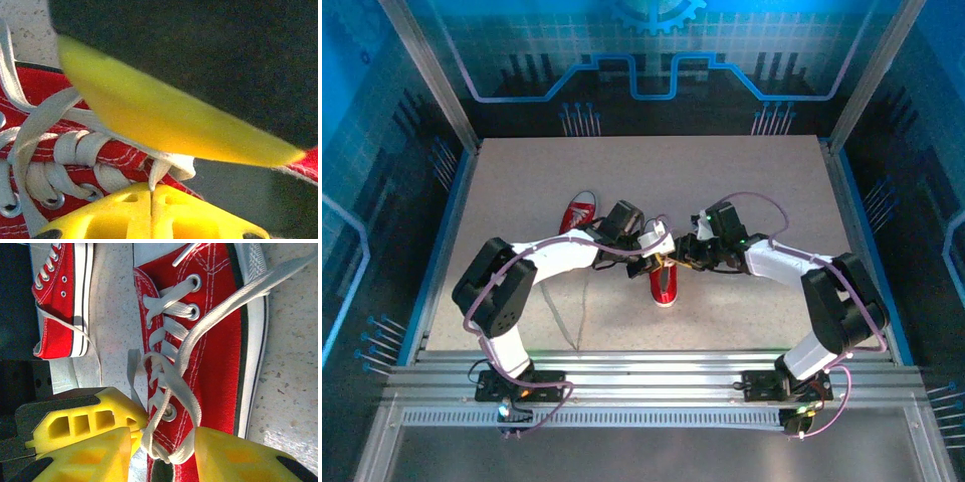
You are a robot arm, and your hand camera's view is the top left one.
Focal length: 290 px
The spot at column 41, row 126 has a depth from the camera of 0.094 metres.
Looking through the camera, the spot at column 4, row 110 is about 0.119 metres away.
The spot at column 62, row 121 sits 0.103 metres from the camera.
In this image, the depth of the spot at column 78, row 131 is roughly 0.100 metres.
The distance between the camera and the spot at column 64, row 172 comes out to 0.097 metres.
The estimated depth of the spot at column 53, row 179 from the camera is 0.097 metres.
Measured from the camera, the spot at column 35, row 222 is 0.098 metres away.
